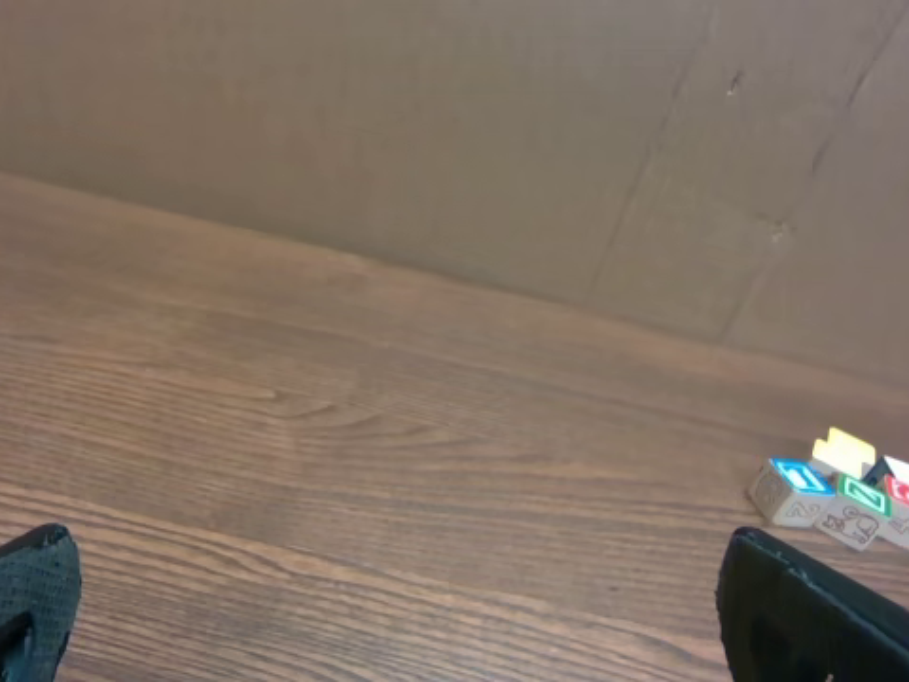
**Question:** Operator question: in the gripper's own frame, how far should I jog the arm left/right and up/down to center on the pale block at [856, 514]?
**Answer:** right: 11.5 inches, then down: 7.6 inches

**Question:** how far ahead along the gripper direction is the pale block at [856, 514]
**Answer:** about 8.9 inches

